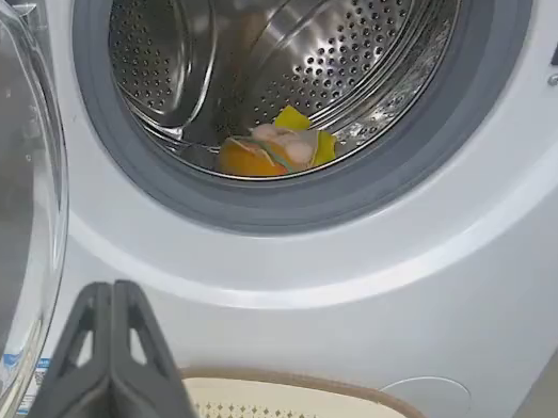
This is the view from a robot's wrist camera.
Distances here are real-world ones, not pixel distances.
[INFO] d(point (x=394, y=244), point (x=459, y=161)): 9.1 centimetres.
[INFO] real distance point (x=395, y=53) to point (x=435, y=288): 33.2 centimetres.
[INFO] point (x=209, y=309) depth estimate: 54.0 centimetres.
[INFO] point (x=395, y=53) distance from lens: 74.5 centimetres.
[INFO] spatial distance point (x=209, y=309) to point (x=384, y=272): 17.3 centimetres.
